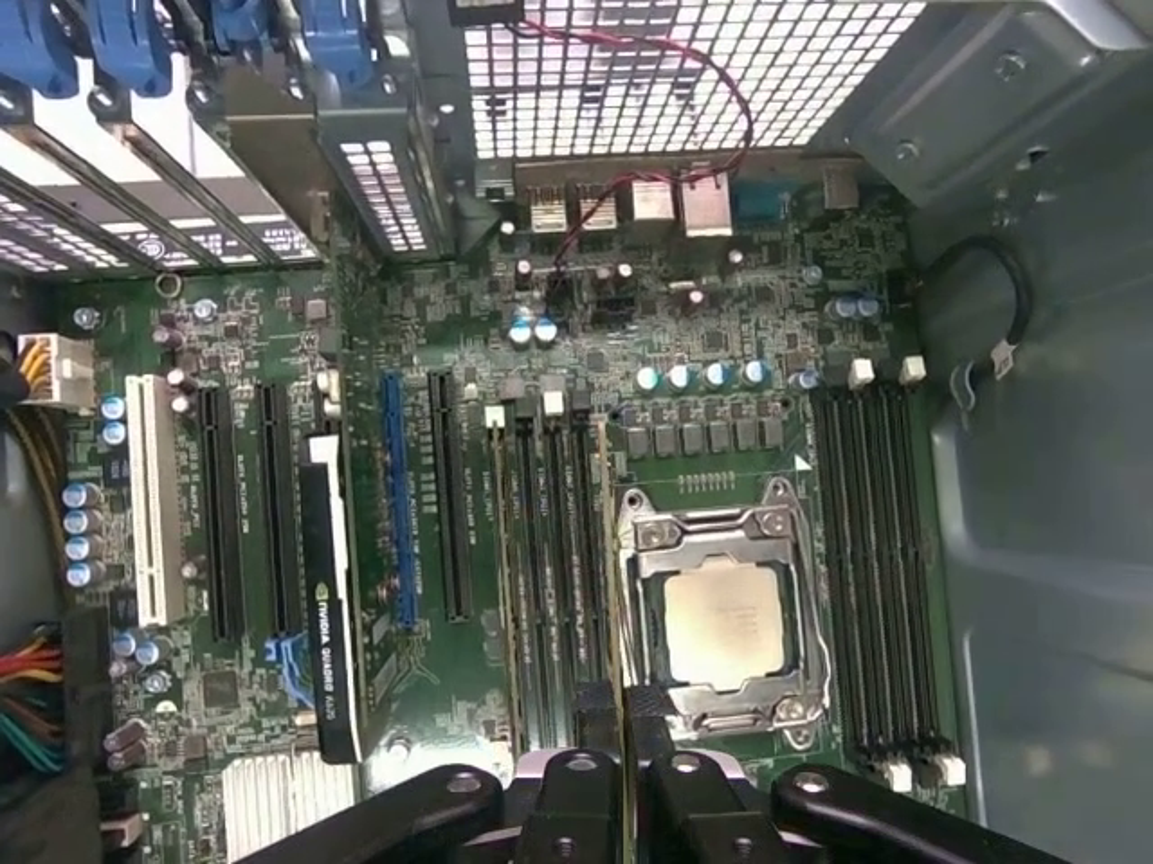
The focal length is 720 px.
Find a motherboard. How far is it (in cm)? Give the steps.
Position in the image: (422, 503)
Edge pixels: (86, 565), (932, 502)
Size in the image = √((932 - 86)² + (565 - 502)²) = 848 px
Real size ≈ 31.2 cm
Distance = focal length · real size / size in the image = 720 · 31.2 / 848 = 26.5 cm
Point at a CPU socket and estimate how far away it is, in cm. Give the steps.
Position in the image: (723, 630)
Edge pixels: (714, 510), (734, 734)
Size in the image = √((734 - 714)² + (734 - 510)²) = 225 px
Real size ≈ 8.3 cm
Distance = focal length · real size / size in the image = 720 · 8.3 / 225 = 26.6 cm
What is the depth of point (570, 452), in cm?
26.5
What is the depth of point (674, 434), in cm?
26.9
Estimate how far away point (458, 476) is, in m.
0.261
